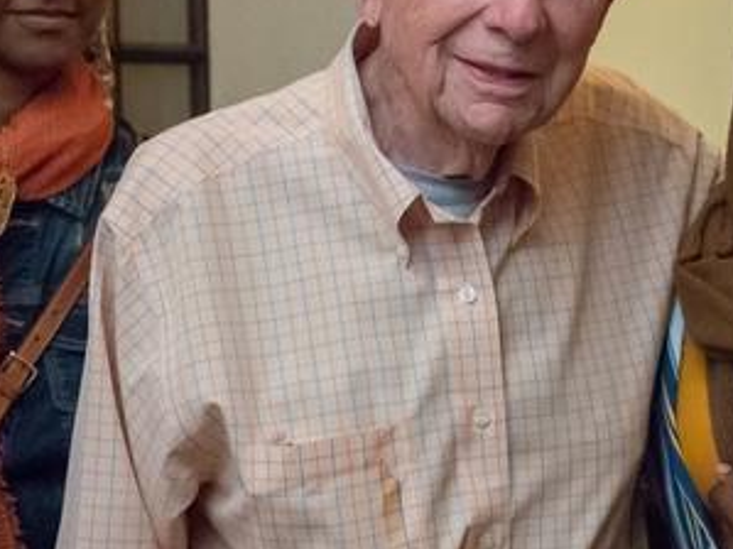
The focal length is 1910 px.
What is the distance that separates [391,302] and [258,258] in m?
0.13

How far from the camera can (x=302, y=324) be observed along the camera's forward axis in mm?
1808

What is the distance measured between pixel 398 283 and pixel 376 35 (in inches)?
11.0

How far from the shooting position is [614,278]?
6.28ft

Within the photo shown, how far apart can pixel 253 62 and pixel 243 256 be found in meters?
1.17

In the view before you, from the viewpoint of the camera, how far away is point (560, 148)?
77.1 inches

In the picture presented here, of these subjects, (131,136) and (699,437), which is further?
(131,136)

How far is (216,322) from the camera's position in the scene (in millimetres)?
1792

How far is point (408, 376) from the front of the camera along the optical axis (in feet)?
5.89

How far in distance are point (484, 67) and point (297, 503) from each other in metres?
0.44

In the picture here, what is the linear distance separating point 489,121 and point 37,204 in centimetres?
67

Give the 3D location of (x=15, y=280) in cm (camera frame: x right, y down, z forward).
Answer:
(-40, 1, 217)

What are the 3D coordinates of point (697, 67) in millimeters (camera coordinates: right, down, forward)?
(475, -297, 2743)

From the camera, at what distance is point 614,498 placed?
6.07ft

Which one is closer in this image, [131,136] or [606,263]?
[606,263]

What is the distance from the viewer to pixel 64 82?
7.50ft

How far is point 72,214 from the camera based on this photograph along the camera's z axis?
7.26 feet

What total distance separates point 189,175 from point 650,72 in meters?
1.05

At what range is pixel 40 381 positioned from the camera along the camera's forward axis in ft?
6.96

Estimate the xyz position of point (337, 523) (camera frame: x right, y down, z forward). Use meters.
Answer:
(-0.03, 0.23, 1.76)

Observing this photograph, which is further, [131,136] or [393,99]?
[131,136]
